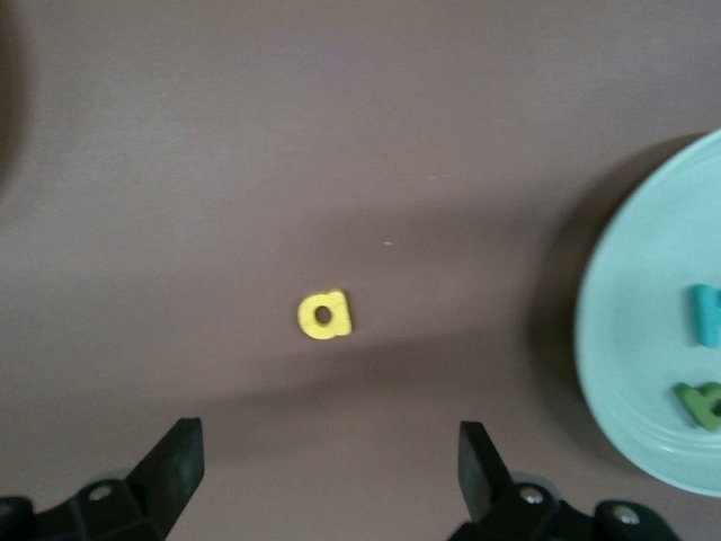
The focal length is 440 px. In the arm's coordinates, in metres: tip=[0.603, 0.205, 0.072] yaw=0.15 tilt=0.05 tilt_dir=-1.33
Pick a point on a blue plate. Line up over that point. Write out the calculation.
Blue plate: at (659, 247)
Going straight down, the gripper lands at: (341, 358)
Offset right in the picture ≈ 0.164 m
Offset up in the picture ≈ 0.060 m
Picture right, in the arm's axes = (cos(yaw), sin(yaw)) = (cos(0.15), sin(0.15)) = (0.989, 0.149)
Picture up, in the arm's axes = (-sin(yaw), cos(yaw)) = (-0.149, 0.989)
Move = offset right × picture right + offset up × picture up = 0.164 × (0.989, 0.149) + 0.060 × (-0.149, 0.989) = (0.153, 0.084) m
Target = tip + move = (0.603, 0.205) + (0.153, 0.084) = (0.756, 0.289) m
Distance to move = √(0.153² + 0.084²) = 0.175 m
Lined up to begin with (within 0.02 m)? 0.175 ≥ 0.02, so no
